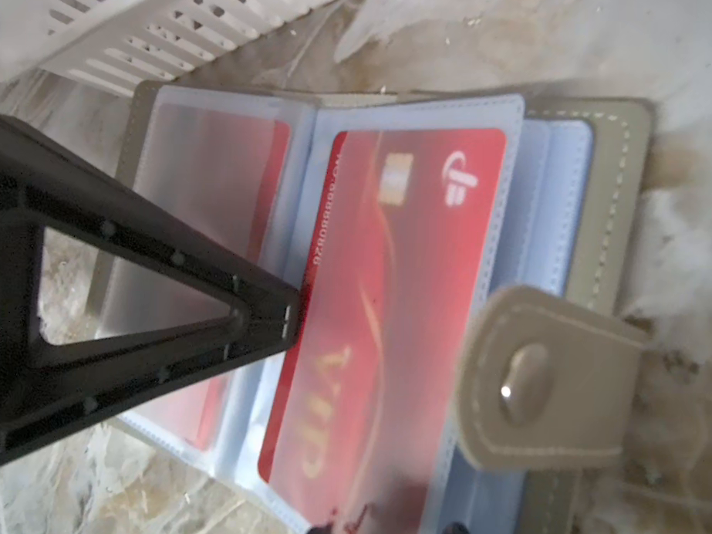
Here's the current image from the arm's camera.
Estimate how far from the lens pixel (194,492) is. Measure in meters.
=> 0.155 m
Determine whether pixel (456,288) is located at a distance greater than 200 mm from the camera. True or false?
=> false
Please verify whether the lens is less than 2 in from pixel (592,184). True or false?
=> false
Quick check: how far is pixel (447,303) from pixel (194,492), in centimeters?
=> 10.0 cm
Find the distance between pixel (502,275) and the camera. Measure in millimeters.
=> 101 mm
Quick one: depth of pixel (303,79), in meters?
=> 0.153 m
